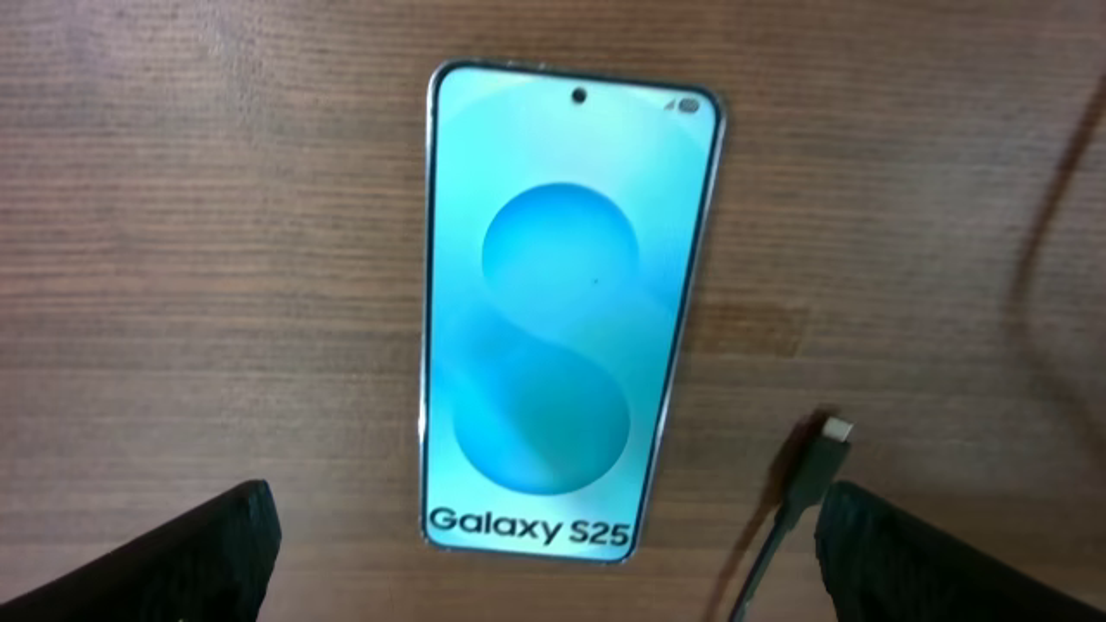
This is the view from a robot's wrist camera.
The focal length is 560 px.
Give me the width of the phone at (x=574, y=156), please.
Answer:
6.9 centimetres.
